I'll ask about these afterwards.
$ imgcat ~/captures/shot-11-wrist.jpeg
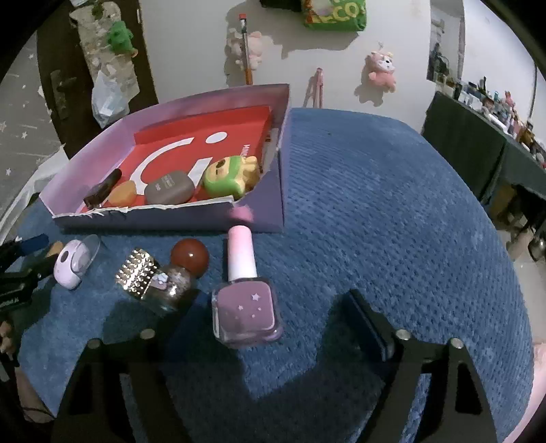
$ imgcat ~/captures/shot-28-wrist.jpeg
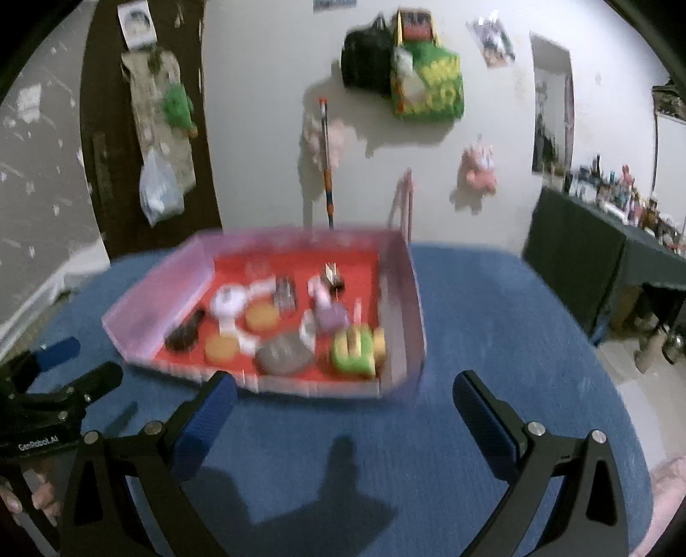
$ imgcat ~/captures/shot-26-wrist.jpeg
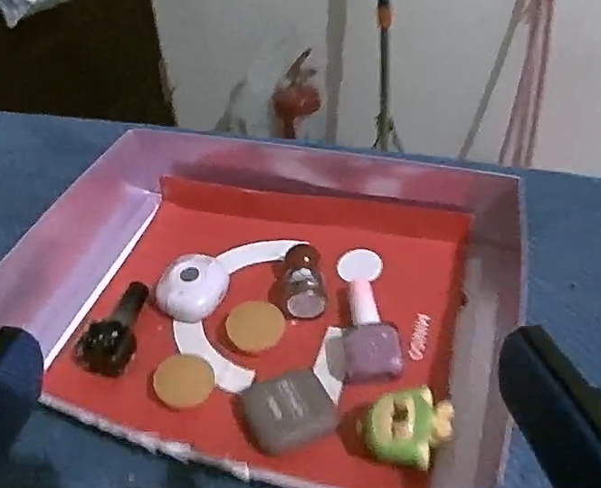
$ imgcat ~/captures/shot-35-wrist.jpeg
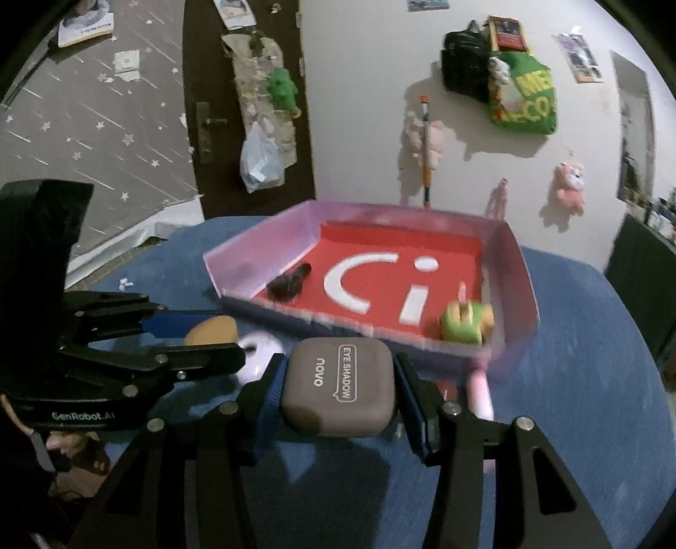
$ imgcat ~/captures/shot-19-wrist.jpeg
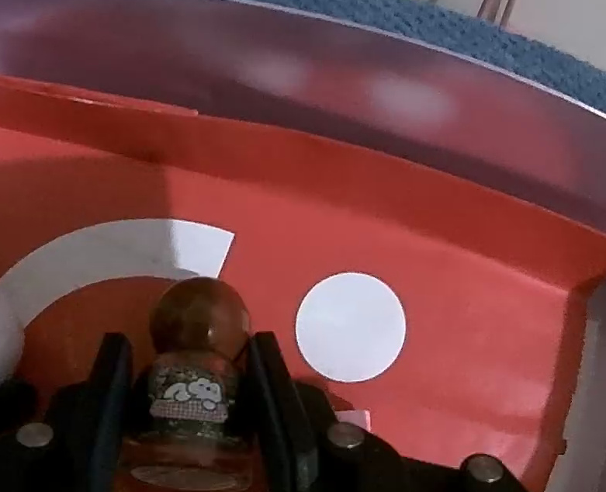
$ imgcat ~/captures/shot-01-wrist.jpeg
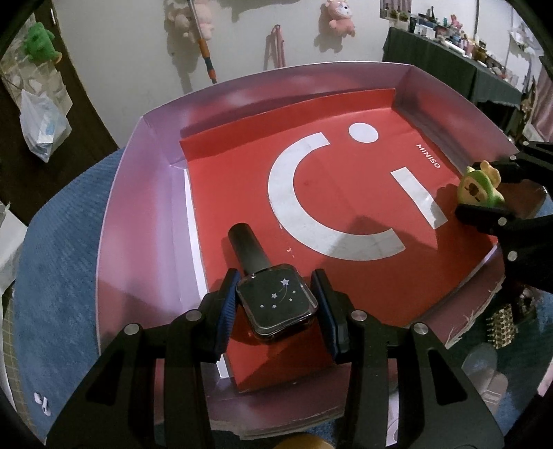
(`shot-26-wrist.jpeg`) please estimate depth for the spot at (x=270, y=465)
The depth of the spot at (x=270, y=465) is 11.8 inches.

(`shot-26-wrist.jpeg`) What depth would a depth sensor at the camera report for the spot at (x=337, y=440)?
Seen from the camera, the spot at (x=337, y=440) lies at a depth of 12.2 inches.

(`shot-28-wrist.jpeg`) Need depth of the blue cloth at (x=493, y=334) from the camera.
The photo places the blue cloth at (x=493, y=334) at a depth of 10.0 inches.

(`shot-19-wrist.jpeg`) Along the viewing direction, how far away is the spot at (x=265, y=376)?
The distance between the lens and the spot at (x=265, y=376) is 4.0 inches.

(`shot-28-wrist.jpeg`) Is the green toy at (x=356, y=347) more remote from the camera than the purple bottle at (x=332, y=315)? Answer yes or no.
No.

